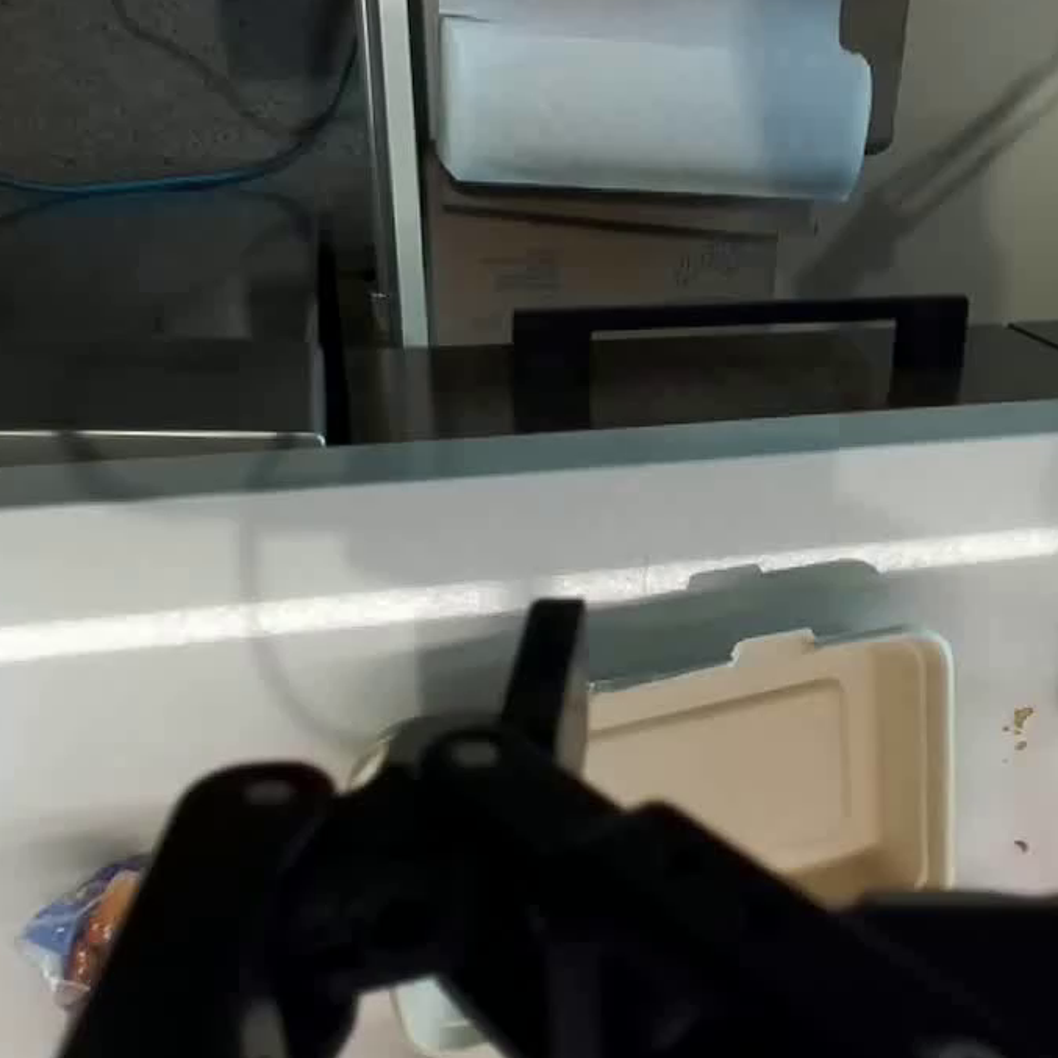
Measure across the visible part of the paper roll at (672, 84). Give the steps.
Physical span ≈ 25.2 cm
Opposite edges: (432, 84), (872, 84)
Span in the image = 872 − 432 = 440 px
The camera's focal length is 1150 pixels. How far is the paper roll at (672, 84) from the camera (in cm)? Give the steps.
Depth = focal length × physical span / span in the image = 1150 × 25.2 / 440 = 65.9 cm
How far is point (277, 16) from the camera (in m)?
1.08
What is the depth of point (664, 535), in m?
0.42
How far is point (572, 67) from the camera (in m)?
0.62
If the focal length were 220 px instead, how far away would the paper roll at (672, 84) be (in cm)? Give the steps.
Depth = focal length × physical span / span in the image = 220 × 25.2 / 440 = 12.6 cm
